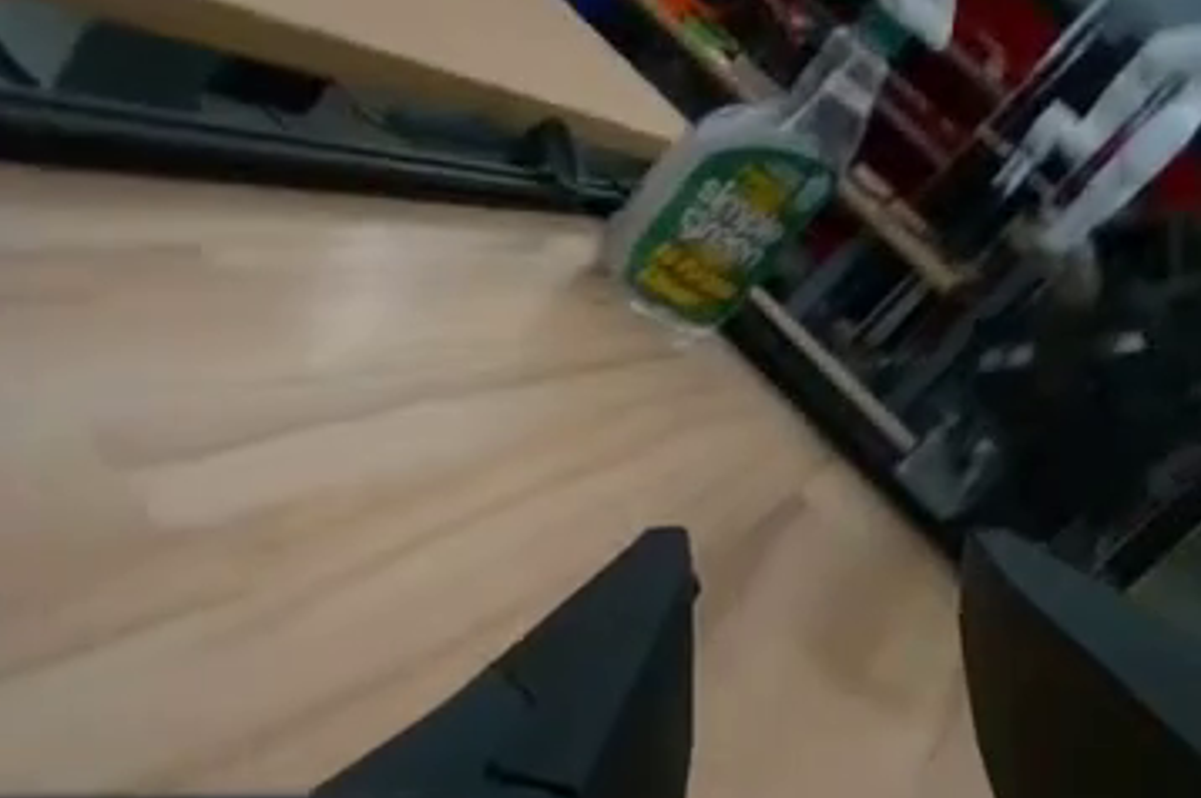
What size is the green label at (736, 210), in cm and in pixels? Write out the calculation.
True size ≈ 12.6 cm
Edge pixels: (660, 304), (786, 151)
Apparent size = √((786 − 660)² + (304 − 151)²) = 198 px
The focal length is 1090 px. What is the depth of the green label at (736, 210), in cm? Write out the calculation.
Depth = focal length × true size ÷ apparent size = 1090 × 12.6 ÷ 198 = 69.4 cm
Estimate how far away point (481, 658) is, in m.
0.348
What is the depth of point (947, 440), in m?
0.868
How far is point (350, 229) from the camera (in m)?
0.509
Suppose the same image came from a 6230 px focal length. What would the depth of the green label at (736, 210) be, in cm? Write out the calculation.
Depth = focal length × true size ÷ apparent size = 6230 × 12.6 ÷ 198 = 396.5 cm
